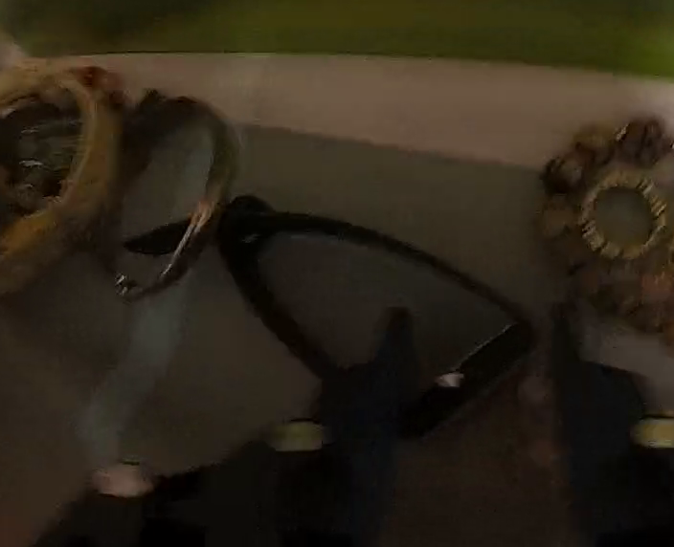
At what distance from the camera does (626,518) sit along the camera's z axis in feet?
0.201

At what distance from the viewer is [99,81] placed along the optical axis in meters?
0.194

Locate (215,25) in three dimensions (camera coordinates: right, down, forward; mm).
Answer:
(-39, -72, 163)

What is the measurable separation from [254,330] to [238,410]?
0.85 inches

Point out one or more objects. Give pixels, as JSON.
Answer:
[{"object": "brown bracelets", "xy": [668, 237]}]

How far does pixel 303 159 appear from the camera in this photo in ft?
0.533

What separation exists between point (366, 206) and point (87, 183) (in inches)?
3.49

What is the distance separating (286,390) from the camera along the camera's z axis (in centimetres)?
14.8

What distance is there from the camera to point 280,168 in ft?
0.539

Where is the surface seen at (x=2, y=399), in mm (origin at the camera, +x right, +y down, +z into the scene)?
(-118, 47, 177)

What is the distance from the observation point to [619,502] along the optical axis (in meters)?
0.064

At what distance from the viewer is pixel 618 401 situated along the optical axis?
8.1 centimetres

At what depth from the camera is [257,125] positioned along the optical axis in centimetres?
17.0

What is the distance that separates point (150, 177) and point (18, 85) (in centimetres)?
5.6

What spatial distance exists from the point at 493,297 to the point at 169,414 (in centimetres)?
9.3

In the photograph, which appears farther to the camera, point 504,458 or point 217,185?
point 217,185

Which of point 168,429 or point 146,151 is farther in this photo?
point 146,151

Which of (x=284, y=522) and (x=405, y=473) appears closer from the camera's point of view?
(x=284, y=522)
